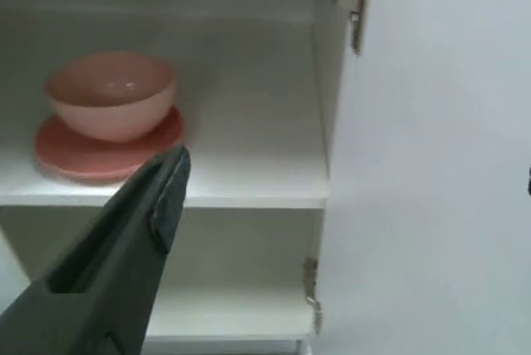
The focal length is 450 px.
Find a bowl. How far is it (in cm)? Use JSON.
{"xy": [110, 89], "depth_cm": 56.0}
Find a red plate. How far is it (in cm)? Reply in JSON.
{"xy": [89, 161], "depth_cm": 49.7}
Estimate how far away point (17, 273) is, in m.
0.535
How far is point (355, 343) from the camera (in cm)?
47.2
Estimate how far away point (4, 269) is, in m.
0.521
